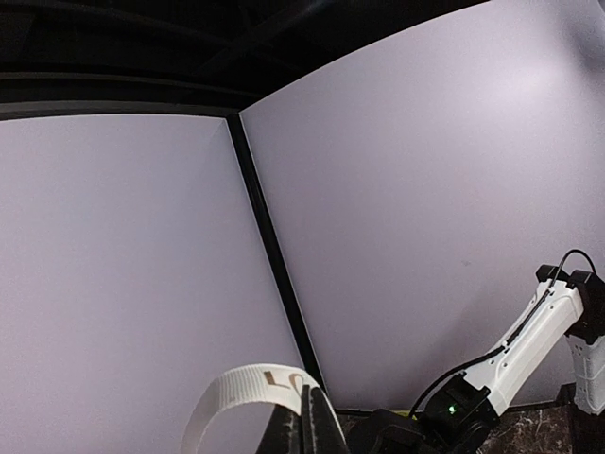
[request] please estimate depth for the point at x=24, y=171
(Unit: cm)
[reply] ~42.7 centimeters
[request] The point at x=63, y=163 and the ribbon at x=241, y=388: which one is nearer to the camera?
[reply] the ribbon at x=241, y=388
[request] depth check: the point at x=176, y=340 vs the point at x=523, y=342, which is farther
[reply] the point at x=176, y=340
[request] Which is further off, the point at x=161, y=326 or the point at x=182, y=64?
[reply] the point at x=182, y=64
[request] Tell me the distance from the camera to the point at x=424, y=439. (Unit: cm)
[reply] ~28.1 centimeters
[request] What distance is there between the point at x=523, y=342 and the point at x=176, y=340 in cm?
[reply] ~62.0 centimeters
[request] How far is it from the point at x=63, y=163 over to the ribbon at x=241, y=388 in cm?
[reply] ~61.9 centimeters
